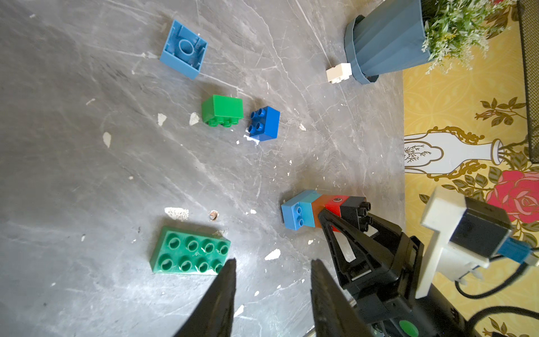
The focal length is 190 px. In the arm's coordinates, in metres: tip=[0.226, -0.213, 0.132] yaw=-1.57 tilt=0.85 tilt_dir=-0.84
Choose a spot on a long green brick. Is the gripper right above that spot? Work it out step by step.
Long green brick: pixel (189, 252)
Going straight down, the gripper lands at: (191, 223)
Error right in the picture ≈ -0.007 m
Error up in the picture ≈ -0.019 m
Picture right, in the arm's axes = (cos(yaw), sin(yaw)) = (cos(-1.57), sin(-1.57)) = (0.001, -1.000)
Picture up, in the arm's axes = (-sin(yaw), cos(yaw)) = (1.000, 0.001)
Move = error right × picture right + error up × picture up = -0.007 × (0.001, -1.000) + (-0.019) × (1.000, 0.001) = (-0.019, 0.007) m
New position = tip + move = (0.226, -0.213) + (-0.019, 0.007) = (0.207, -0.206) m
Distance to move = √((-0.019)² + 0.007²) = 0.02025 m
Lined up (within 0.02 m)? 0.02025 ≥ 0.02, so no
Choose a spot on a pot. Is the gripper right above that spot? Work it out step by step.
Pot: pixel (385, 43)
Going straight down, the gripper lands at: (191, 223)
Error right in the picture ≈ 0.313 m
Error up in the picture ≈ 0.269 m
Picture right, in the arm's axes = (cos(yaw), sin(yaw)) = (cos(-1.57), sin(-1.57)) = (0.001, -1.000)
Picture up, in the arm's axes = (-sin(yaw), cos(yaw)) = (1.000, 0.001)
Move = error right × picture right + error up × picture up = 0.313 × (0.001, -1.000) + 0.269 × (1.000, 0.001) = (0.269, -0.313) m
New position = tip + move = (0.226, -0.213) + (0.269, -0.313) = (0.495, -0.526) m
Distance to move = √(0.269² + (-0.313)²) = 0.413 m
Lined up (within 0.02 m)? 0.413 ≥ 0.02, so no
